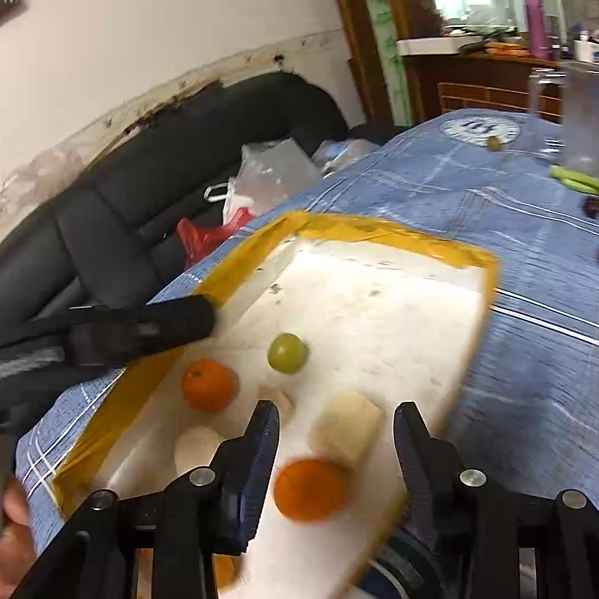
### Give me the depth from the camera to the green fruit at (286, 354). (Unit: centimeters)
23.0 centimeters

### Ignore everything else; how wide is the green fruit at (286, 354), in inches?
1.0 inches

